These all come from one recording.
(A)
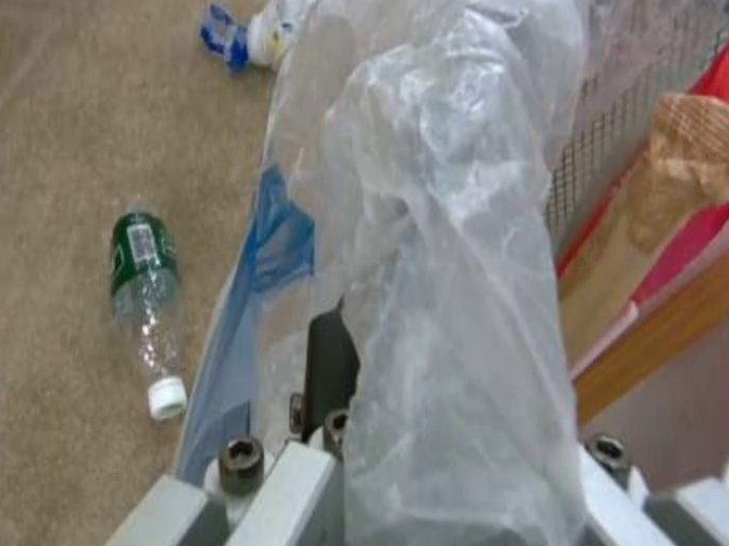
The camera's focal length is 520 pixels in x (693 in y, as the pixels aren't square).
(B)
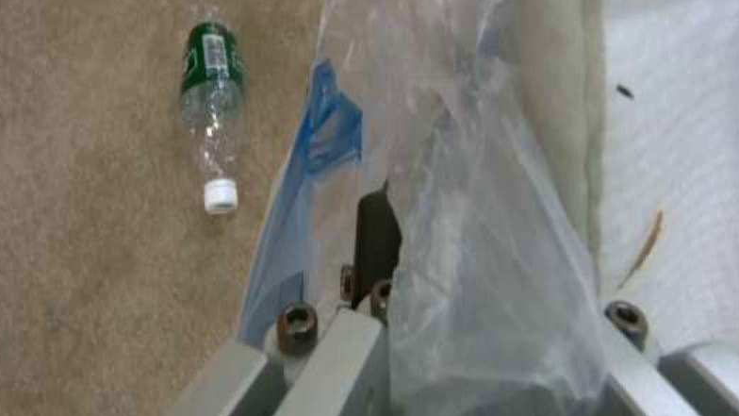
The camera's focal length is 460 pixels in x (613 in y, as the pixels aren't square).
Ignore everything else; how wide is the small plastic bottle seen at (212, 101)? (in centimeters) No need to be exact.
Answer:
Approximately 5cm
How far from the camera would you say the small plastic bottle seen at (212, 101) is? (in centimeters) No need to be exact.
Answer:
Approximately 43cm
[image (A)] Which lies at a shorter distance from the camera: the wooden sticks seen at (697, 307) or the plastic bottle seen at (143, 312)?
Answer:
The wooden sticks
